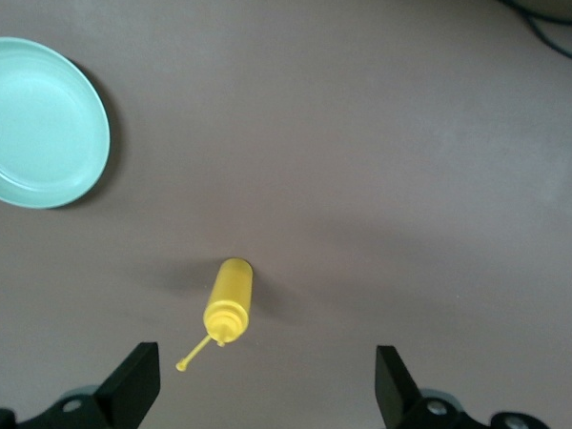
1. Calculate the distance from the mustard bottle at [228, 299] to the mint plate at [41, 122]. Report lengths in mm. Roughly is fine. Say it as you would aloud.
three hundred thirty-two millimetres
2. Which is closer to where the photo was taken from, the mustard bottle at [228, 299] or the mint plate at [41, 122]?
the mustard bottle
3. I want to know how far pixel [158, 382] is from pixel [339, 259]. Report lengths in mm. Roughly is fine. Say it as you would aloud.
three hundred ninety-five millimetres
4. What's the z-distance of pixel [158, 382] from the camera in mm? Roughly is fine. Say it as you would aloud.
one hundred sixty millimetres
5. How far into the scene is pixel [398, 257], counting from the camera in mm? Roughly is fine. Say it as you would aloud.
five hundred thirty-three millimetres
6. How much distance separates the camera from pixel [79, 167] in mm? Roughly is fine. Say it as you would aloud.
four hundred eighty-four millimetres
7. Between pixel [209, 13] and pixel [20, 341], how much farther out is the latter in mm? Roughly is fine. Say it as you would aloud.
one hundred millimetres
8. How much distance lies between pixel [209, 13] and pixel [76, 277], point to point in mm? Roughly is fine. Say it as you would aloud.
four hundred two millimetres
